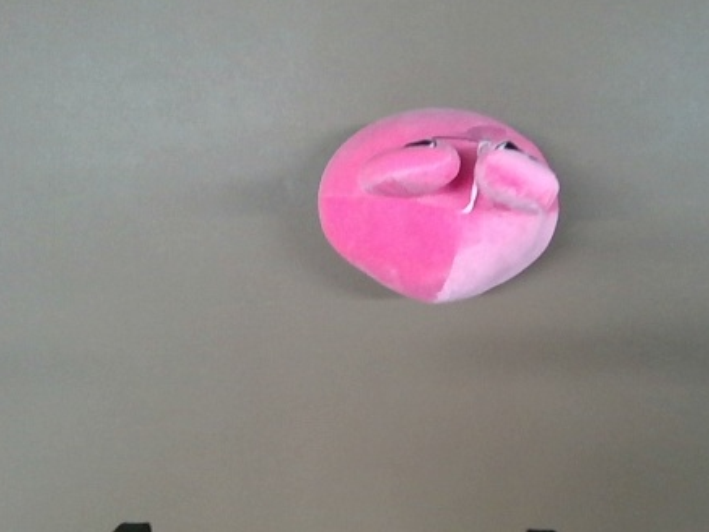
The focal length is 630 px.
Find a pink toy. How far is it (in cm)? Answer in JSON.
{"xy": [435, 198], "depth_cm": 40.4}
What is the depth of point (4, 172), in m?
0.566
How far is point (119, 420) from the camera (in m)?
0.621
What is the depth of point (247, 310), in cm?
58.6
